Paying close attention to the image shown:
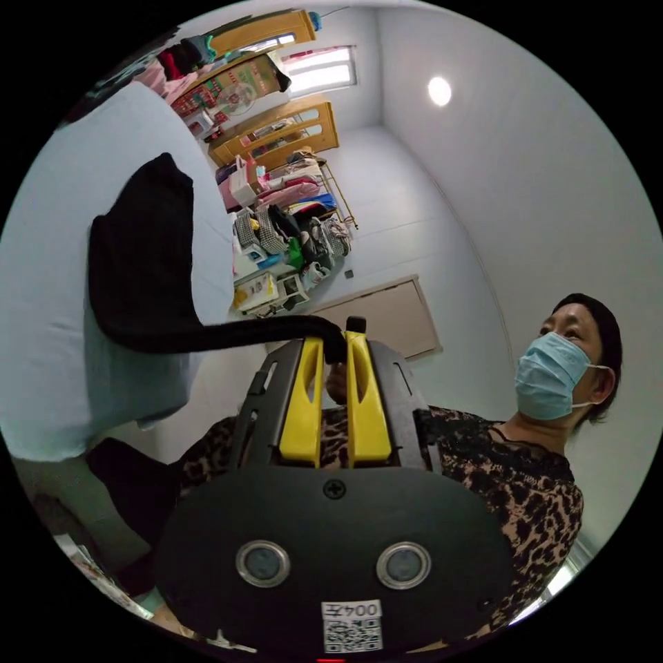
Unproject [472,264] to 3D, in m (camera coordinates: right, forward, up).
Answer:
(1.855, 2.110, 0.990)

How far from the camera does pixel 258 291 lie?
78.99 inches

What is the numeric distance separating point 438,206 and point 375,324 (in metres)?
1.989

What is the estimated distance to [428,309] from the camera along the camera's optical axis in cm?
221.1

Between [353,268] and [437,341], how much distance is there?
1.390m

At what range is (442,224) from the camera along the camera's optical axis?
2.183 m

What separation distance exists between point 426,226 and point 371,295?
127.4cm

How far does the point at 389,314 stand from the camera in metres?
2.297

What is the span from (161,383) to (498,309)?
315.7 cm

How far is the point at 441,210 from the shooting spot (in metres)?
2.181

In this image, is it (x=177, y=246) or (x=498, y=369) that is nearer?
(x=177, y=246)

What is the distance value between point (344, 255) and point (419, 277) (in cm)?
96.8

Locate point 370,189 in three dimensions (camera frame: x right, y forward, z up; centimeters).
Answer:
(54.4, 235.3, 218.1)

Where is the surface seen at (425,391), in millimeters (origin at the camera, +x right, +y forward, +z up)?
(1142, 2215, -657)

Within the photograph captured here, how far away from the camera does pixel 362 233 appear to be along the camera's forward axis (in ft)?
7.783

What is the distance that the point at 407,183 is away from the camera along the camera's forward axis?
7.427 feet

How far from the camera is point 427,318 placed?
2.213 m

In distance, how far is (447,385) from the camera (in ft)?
7.145

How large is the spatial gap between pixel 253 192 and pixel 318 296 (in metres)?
1.650

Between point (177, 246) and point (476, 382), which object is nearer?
point (177, 246)

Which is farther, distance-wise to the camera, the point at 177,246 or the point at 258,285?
the point at 258,285
